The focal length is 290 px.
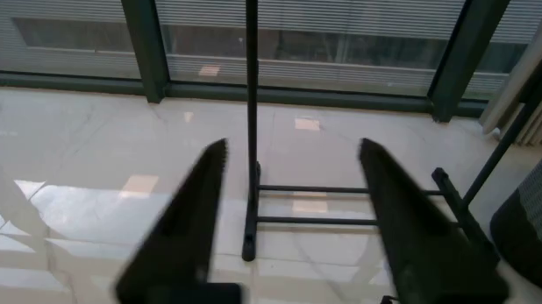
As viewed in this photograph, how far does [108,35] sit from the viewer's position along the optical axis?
4.623 ft

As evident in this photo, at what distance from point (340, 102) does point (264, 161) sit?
58.1 cm

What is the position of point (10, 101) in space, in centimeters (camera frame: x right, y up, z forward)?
(-133.2, 26.1, 144.0)

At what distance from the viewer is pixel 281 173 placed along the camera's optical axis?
1.098 metres

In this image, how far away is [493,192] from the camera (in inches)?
42.20

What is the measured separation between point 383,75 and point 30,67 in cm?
189.0

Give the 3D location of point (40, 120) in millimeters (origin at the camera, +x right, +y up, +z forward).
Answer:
(-1075, 148, 1313)

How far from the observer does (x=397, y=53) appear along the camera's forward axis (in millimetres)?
1392

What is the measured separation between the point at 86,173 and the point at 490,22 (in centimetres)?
168.6

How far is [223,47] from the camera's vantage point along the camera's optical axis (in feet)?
4.652

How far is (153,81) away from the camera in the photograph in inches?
54.97

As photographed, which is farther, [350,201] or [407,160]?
[407,160]

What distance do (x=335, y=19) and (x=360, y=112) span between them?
460 millimetres

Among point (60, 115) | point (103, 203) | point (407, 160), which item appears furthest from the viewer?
point (60, 115)

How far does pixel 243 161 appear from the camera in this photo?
113.8 cm

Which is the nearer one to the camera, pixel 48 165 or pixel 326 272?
pixel 326 272

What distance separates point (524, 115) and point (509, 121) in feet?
2.299

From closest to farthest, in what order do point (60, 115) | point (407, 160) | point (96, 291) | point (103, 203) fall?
point (96, 291), point (103, 203), point (407, 160), point (60, 115)

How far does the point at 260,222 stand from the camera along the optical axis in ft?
2.925

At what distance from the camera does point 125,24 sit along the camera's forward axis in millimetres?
1373

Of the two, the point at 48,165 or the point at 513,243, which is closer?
the point at 513,243

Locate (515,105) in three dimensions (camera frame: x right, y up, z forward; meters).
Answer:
(1.058, 0.202, 1.238)

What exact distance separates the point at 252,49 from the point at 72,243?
2.568 ft
